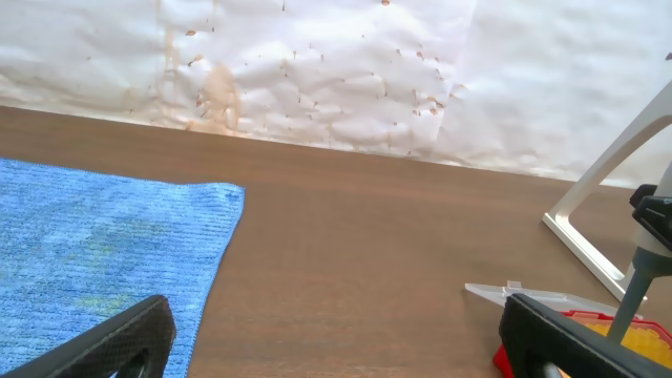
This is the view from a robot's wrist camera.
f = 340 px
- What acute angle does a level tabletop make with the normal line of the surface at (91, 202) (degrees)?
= 89
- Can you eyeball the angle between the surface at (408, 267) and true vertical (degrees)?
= 90
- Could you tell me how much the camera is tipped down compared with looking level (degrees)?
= 30
